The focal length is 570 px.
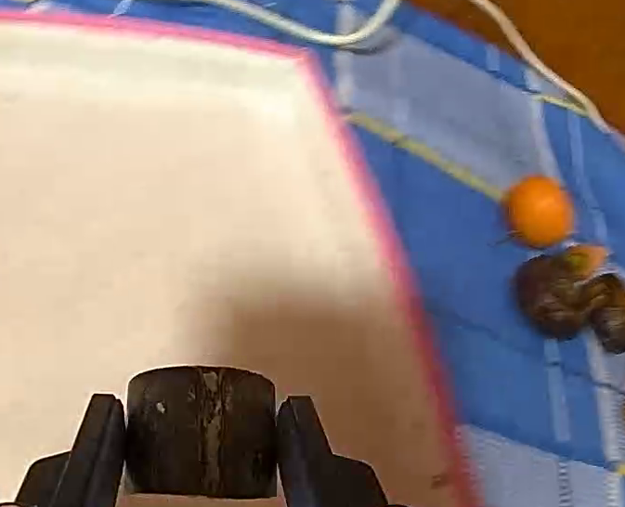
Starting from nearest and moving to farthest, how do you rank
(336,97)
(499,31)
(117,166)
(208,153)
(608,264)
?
(117,166) < (208,153) < (336,97) < (608,264) < (499,31)

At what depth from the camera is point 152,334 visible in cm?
17.9

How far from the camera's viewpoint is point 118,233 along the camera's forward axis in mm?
197

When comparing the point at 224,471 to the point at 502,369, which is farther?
the point at 502,369

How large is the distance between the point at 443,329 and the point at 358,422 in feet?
0.236

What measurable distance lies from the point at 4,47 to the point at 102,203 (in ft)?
0.316

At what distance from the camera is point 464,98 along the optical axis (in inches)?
15.52

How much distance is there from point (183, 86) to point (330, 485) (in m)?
0.218

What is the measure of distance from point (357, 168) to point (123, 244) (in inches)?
3.86

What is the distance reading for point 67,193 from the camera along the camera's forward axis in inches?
7.82

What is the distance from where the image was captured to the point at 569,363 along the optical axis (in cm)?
27.3

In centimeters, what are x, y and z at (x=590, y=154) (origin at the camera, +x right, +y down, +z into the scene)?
(23.3, -8.0, 42.9)

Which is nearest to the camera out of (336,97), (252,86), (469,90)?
(252,86)

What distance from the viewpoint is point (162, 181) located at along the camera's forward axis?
22.1 centimetres

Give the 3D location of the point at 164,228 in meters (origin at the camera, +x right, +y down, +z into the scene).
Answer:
(-0.055, -0.009, 0.207)

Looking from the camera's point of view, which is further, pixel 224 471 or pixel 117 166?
pixel 117 166

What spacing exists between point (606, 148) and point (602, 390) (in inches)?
9.78

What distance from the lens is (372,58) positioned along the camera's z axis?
14.73 inches

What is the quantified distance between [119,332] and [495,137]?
29.8 centimetres

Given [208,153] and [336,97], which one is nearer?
[208,153]

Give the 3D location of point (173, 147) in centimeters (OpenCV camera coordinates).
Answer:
(-5.9, -4.6, 23.6)

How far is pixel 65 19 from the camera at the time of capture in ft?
0.738

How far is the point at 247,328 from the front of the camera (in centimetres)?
19.5
